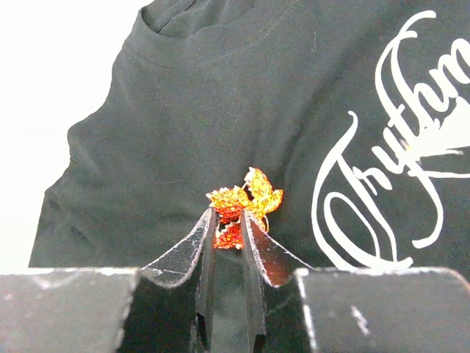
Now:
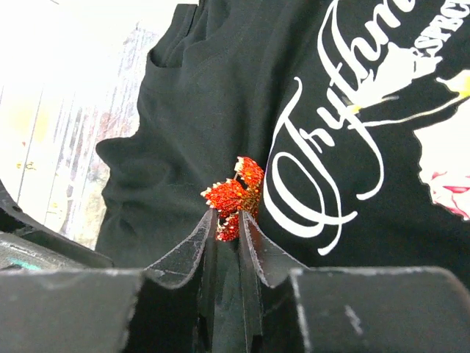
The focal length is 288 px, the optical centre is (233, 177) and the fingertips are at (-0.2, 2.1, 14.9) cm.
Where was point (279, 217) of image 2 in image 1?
[333, 257]
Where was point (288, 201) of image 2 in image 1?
[342, 243]
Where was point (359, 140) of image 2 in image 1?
[420, 188]
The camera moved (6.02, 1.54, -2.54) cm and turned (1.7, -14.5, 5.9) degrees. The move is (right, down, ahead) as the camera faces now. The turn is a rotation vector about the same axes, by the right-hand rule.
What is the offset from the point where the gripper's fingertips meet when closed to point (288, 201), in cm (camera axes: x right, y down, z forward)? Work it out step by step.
In image 1: (342, 243)
Lens distortion: small
Without the rotation = (342, 243) rotated by (-1.7, 14.5, -5.9) degrees = (446, 245)
Shift in x = 446 - 288 = 158 px
Pixels from centre = 446 - 233 = 213 px
Depth = (focal length * move right - pixels from centre * move ahead) / shift = (288 * 6.02 - 213 * (-2.54)) / 158 = (1733.76 - (-541.02)) / 158 = 2274.78 / 158 = 14.4 cm
Right of the camera = (x - centre x) * depth / focal length = (288 - 233) * 14.4 / 288 = 2.8 cm
Down from the camera = (y - centre y) * depth / focal length = (201 - 177) * 14.4 / 288 = 1.2 cm
Offset = (right, down, depth) - fingertips = (2.8, 1.2, 14.4) - (-0.2, 2.1, 14.9) = (3.0, -0.9, -0.5) cm
Between the fingers? maybe
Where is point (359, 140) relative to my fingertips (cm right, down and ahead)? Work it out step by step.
In image 1: (420, 188)
Lens distortion: small
Without the rotation = (420, 188) rotated by (-1.7, 14.5, -5.9) degrees = (548, 172)
Shift in x = 548 - 359 = 189 px
Pixels from centre = 548 - 233 = 315 px
Depth = (focal length * move right - pixels from centre * move ahead) / shift = (288 * 6.02 - 315 * (-2.54)) / 189 = (1733.76 - (-800.1)) / 189 = 2533.86 / 189 = 13.4 cm
Right of the camera = (x - centre x) * depth / focal length = (359 - 233) * 13.4 / 288 = 5.9 cm
Down from the camera = (y - centre y) * depth / focal length = (140 - 177) * 13.4 / 288 = -1.7 cm
Offset = (right, down, depth) - fingertips = (5.9, -1.7, 13.4) - (-0.2, 2.1, 14.9) = (6.1, -3.8, -1.5) cm
Between the fingers? no
